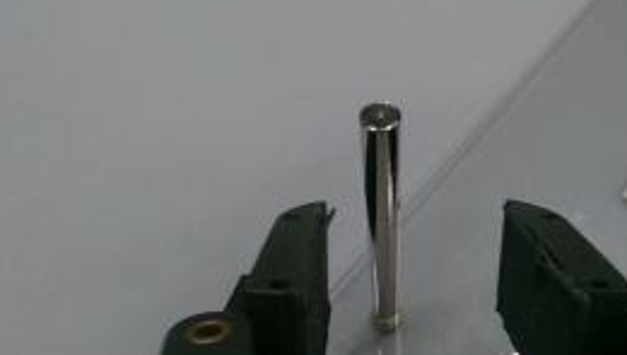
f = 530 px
Input: Would you say the spot at 481,172 or the spot at 37,109 is farther from the camera?
Output: the spot at 37,109
Input: Who's farther from the camera here, the spot at 95,10 or the spot at 196,119?
Output: the spot at 95,10
Input: whats closer to the camera the spot at 305,15 or the spot at 608,143
Output: the spot at 608,143
Input: What's the depth of the spot at 464,339 in this frame?
Output: 12.3 centimeters
Input: distance the spot at 95,10 and the spot at 305,15
Output: 9.1 centimeters
